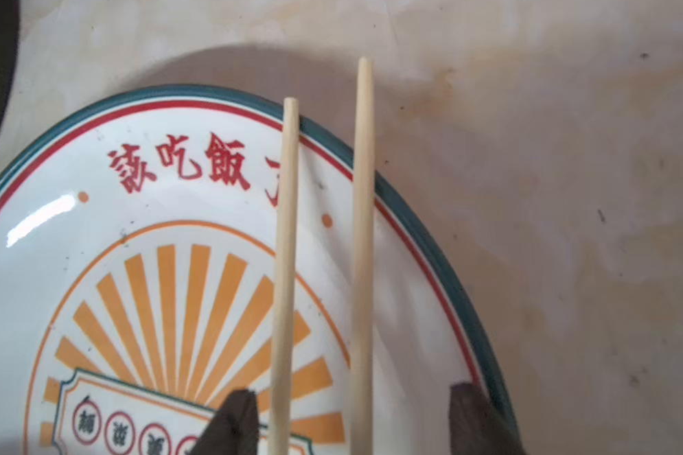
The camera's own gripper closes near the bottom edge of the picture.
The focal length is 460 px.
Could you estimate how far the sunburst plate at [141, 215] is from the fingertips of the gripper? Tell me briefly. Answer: Close to 0.098 metres.
